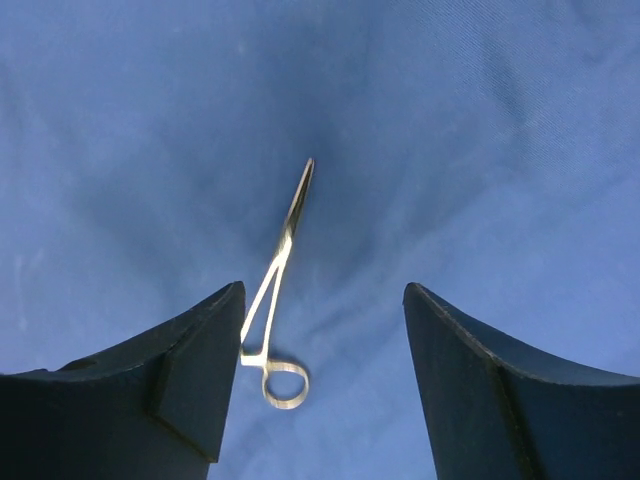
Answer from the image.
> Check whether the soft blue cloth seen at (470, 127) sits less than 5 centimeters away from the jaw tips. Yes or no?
no
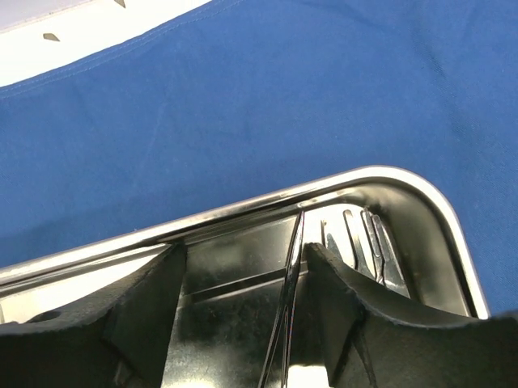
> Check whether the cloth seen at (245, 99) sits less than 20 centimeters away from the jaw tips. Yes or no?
yes
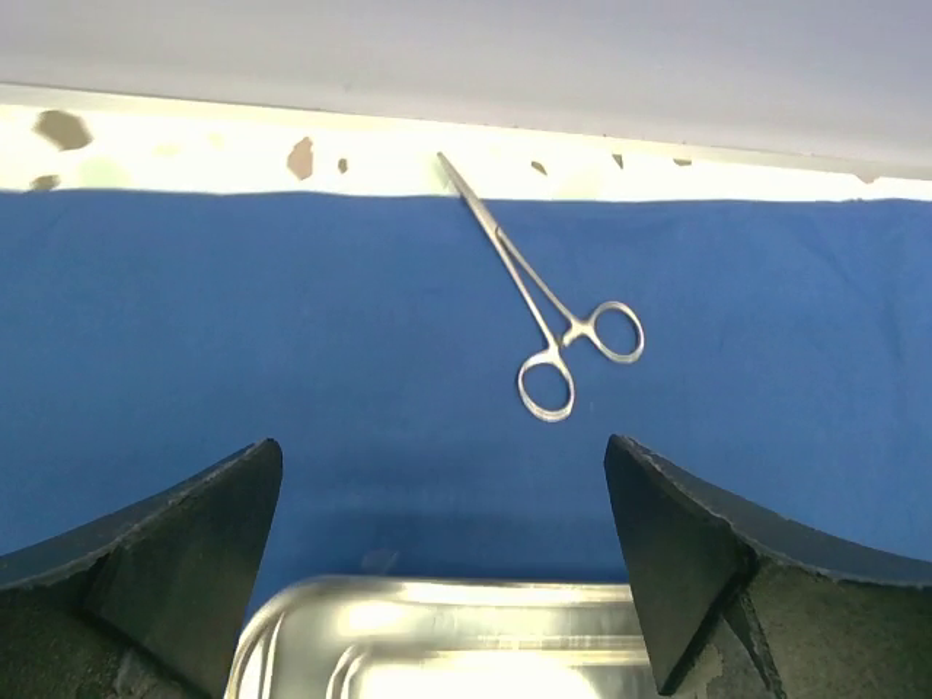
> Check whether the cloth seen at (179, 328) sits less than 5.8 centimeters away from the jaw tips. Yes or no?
no
